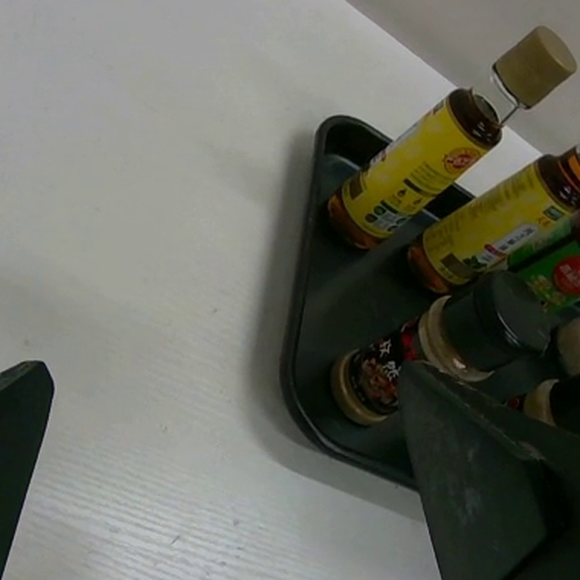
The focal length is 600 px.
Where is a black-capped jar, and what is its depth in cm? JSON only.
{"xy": [481, 330], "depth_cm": 24.1}
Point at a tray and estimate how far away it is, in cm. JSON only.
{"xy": [351, 293], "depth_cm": 35.9}
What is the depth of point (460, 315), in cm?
25.0
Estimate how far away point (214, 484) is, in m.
0.26
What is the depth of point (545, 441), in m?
0.09
